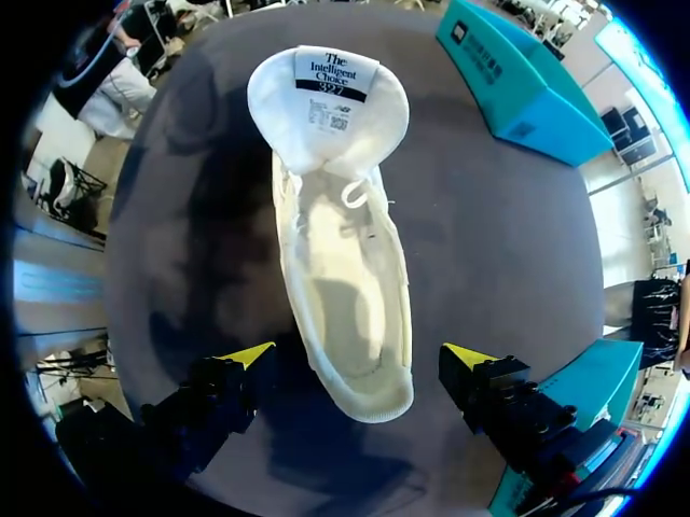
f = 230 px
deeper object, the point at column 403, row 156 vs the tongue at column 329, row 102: The point at column 403, row 156.
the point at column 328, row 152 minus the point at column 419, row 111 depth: -12.9 cm.
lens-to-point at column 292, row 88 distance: 8.2 cm.
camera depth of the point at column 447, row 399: 22.5 cm.
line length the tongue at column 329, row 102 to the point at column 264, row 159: 17.1 cm.
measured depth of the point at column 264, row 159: 23.0 cm.
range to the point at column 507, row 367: 6.6 cm.
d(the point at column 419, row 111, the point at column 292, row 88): 25.6 cm.
